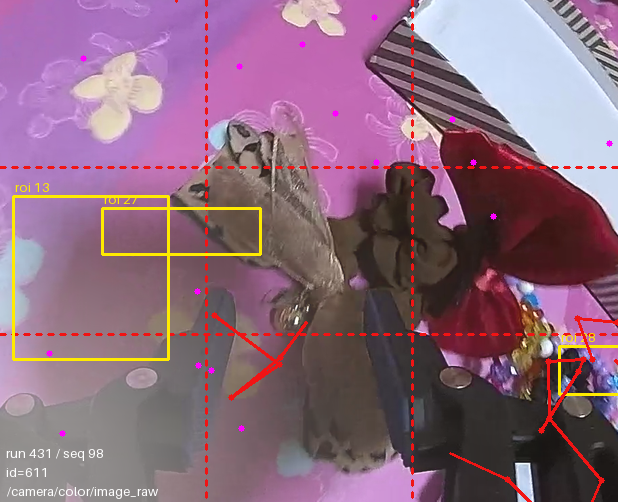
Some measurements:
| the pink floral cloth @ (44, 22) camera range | 14.0 cm |
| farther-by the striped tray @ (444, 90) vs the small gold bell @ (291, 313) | 3.2 cm |
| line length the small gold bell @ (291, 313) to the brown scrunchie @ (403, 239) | 4.9 cm |
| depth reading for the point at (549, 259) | 10.8 cm |
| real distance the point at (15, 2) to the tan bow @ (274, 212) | 16.3 cm |
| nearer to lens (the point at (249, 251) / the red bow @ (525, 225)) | The red bow @ (525, 225) |
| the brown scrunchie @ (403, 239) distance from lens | 14.6 cm |
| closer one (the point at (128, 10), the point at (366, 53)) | The point at (128, 10) |
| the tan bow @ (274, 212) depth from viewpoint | 13.7 cm |
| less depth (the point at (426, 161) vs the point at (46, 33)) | The point at (46, 33) |
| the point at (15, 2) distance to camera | 13.4 cm |
